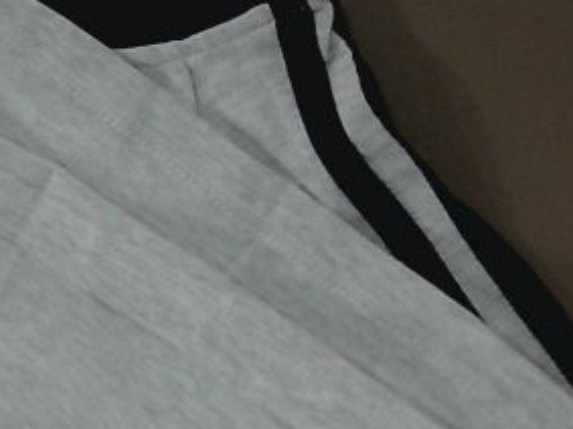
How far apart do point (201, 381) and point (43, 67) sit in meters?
0.11

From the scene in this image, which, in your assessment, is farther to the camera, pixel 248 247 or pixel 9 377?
pixel 9 377

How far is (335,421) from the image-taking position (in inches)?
11.68

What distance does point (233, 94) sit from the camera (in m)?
0.28

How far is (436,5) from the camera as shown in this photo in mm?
269

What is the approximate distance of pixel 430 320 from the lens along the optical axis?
28.3 cm

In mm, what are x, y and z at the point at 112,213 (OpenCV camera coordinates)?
(-56, 0, 299)

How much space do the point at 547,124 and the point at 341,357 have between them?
0.306 ft

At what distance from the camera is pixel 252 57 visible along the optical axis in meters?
0.28

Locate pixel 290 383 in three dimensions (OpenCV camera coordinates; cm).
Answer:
(0.1, 5.2, 29.7)

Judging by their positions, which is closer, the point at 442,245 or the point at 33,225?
the point at 442,245

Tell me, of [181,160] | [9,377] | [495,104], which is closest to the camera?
[495,104]

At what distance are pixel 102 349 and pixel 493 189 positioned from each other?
0.442 ft

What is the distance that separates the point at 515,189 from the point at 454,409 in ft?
0.23

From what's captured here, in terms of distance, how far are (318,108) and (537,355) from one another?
9.5 centimetres

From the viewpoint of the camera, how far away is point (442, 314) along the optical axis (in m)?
0.28

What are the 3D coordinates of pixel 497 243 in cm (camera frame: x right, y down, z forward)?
(6.1, 0.8, 27.5)

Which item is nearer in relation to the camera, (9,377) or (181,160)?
(181,160)

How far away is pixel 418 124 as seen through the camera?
0.908 feet

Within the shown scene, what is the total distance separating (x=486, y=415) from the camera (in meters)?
0.28

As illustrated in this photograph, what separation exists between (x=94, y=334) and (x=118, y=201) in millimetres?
46

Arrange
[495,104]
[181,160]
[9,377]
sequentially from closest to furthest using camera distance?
[495,104]
[181,160]
[9,377]

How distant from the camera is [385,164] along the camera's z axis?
0.28 m
